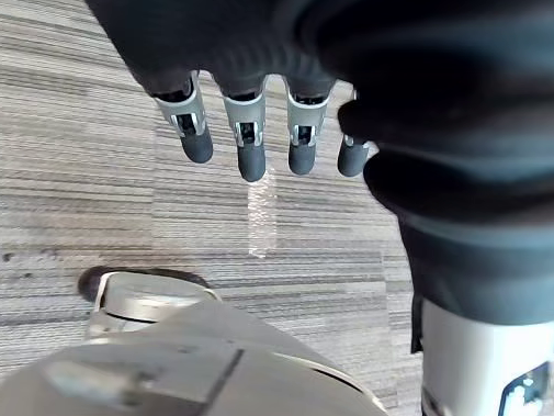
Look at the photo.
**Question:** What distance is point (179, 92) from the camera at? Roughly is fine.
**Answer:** Point (179, 92) sits about 14 cm away.

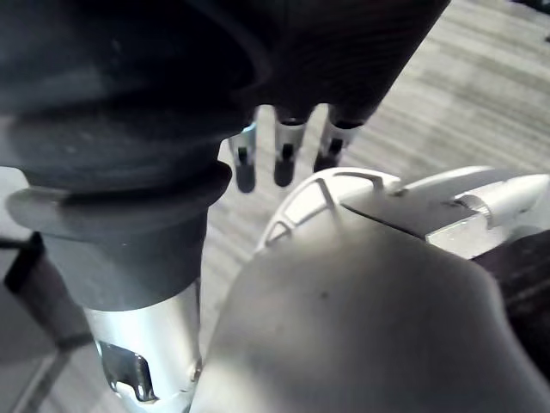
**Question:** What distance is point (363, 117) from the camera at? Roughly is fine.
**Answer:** Point (363, 117) sits about 10 cm away.

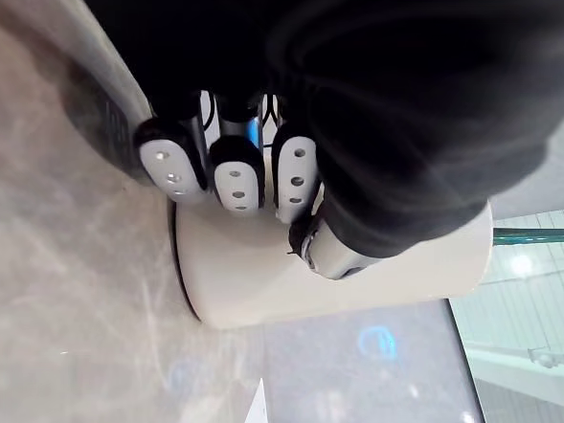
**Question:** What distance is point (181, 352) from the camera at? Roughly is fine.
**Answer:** Point (181, 352) sits about 10 cm away.

